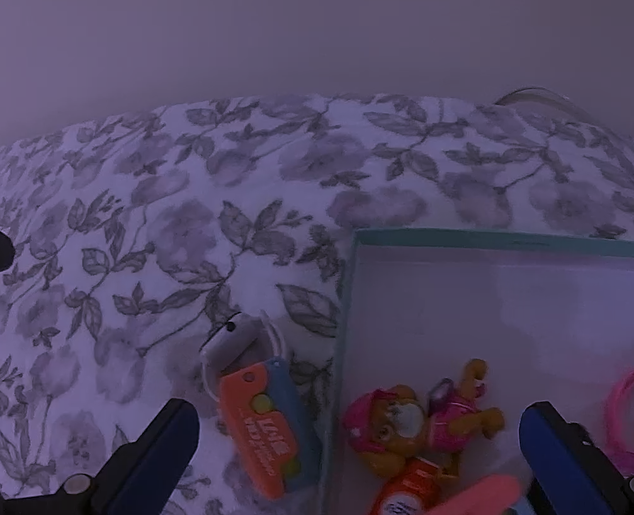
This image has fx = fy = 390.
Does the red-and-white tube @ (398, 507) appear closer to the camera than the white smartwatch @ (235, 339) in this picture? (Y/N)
Y

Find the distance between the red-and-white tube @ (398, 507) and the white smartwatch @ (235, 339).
128 millimetres

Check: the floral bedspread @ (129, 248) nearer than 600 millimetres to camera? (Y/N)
Y

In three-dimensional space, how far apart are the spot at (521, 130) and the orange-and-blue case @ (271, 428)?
327 millimetres

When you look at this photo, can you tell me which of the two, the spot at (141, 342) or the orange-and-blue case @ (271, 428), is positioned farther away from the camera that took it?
the spot at (141, 342)

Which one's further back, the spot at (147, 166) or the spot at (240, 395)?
the spot at (147, 166)

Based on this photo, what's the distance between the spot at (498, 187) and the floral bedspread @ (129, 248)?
314 millimetres

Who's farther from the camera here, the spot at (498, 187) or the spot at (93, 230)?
the spot at (93, 230)

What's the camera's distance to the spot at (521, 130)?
314 millimetres

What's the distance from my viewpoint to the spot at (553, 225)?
251 millimetres

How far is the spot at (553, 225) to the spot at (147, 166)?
387 millimetres

